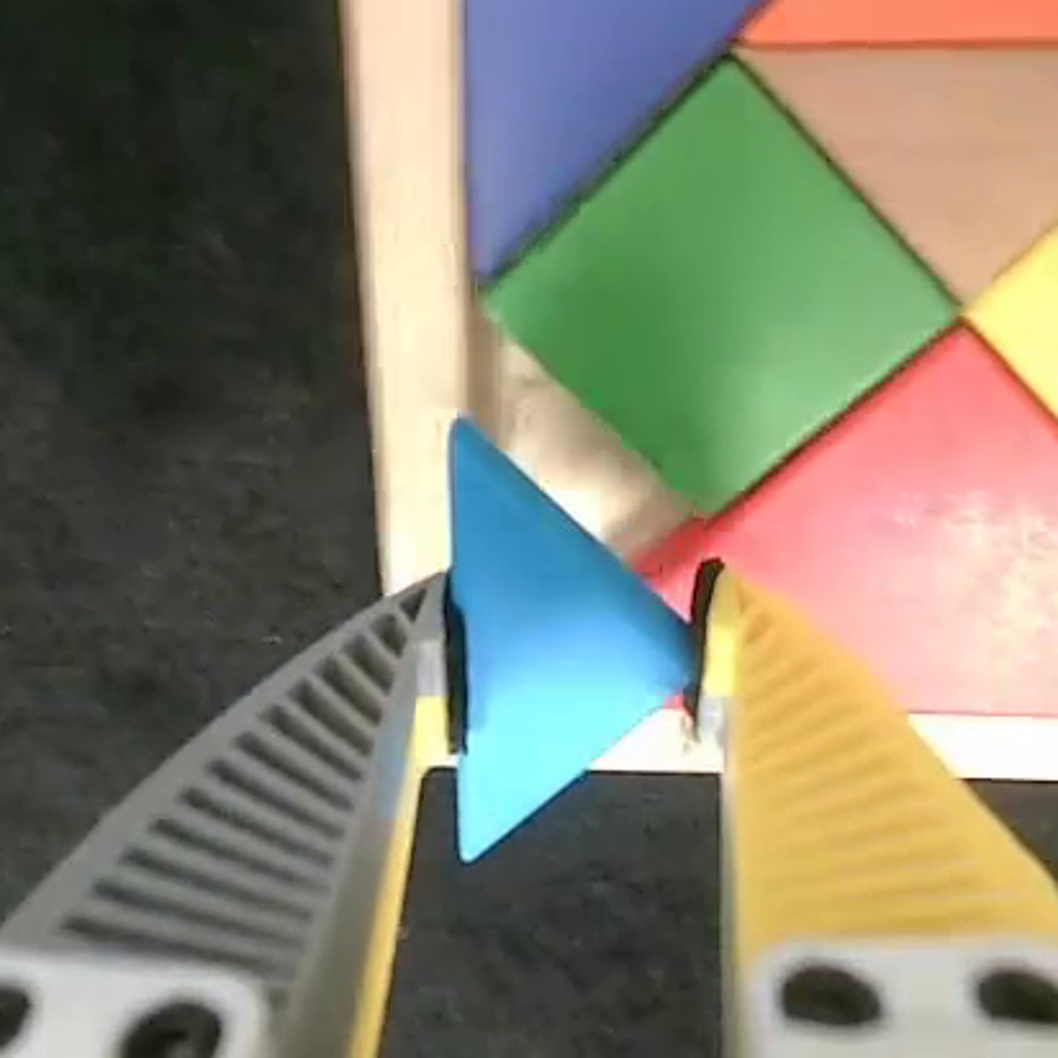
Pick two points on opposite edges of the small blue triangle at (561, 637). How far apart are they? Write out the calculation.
Real size ≈ 2.4 cm
Endpoints: (451, 641), (692, 633)
Size in the image = √((692 - 451)² + (641 - 633)²) = 241 px
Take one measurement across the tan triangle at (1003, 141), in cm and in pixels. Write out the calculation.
Real size ≈ 2.1 cm
Endpoints: (1002, 46), (1005, 267)
Size in the image = √((1005 - 1002)² + (267 - 46)²) = 221 px
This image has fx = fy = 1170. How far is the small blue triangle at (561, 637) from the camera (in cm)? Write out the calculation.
Distance = focal length · real size / size in the image = 1170 · 2.4 / 241 = 11.7 cm
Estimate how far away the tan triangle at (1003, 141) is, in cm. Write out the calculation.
Distance = focal length · real size / size in the image = 1170 · 2.1 / 221 = 11.1 cm
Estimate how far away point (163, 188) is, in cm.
12.7
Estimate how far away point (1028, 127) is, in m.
0.113
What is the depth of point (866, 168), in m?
0.116
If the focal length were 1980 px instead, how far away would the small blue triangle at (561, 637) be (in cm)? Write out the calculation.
Distance = focal length · real size / size in the image = 1980 · 2.4 / 241 = 19.7 cm
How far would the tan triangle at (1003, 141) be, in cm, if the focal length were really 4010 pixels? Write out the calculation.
Distance = focal length · real size / size in the image = 4010 · 2.1 / 221 = 38.1 cm
